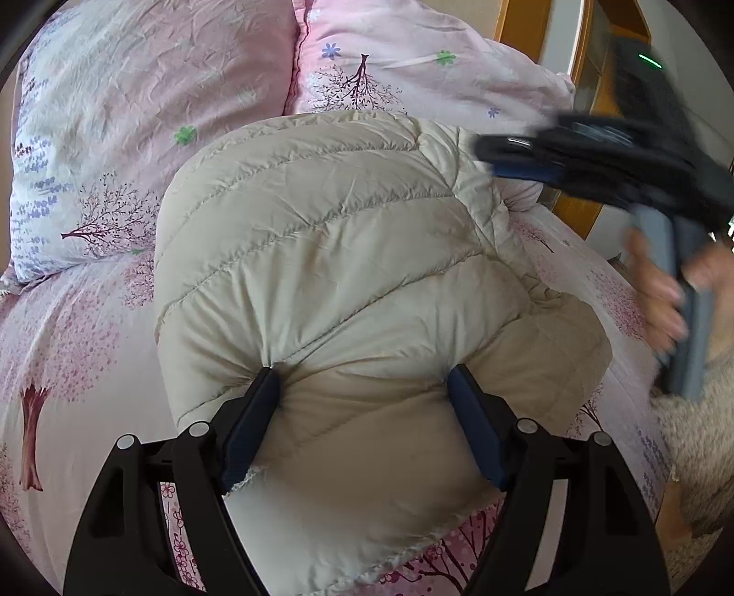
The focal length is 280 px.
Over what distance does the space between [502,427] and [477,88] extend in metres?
0.37

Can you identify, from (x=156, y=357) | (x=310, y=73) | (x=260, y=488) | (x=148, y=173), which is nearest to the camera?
(x=260, y=488)

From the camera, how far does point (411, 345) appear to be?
0.364 feet

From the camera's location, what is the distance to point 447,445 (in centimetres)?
8.9

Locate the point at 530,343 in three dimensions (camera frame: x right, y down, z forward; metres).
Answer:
(0.079, 0.023, 0.119)

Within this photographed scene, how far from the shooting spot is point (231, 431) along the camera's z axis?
0.07 metres

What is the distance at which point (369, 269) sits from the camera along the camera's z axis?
0.12m

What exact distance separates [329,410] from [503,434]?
60mm

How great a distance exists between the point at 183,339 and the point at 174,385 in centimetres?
2.1

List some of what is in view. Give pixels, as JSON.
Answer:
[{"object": "fluffy beige fabric", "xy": [697, 449]}, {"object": "pink floral bedsheet", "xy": [78, 349]}]

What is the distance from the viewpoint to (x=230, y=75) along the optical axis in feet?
0.66

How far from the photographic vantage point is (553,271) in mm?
376

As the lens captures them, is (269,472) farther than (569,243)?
No

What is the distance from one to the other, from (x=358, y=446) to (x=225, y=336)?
0.218 ft

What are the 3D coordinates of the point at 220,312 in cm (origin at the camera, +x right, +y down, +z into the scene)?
(-6.0, 0.7, 10.5)

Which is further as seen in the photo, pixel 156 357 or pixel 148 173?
pixel 148 173

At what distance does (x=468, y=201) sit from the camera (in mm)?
156

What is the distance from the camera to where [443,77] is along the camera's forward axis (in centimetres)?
25.3
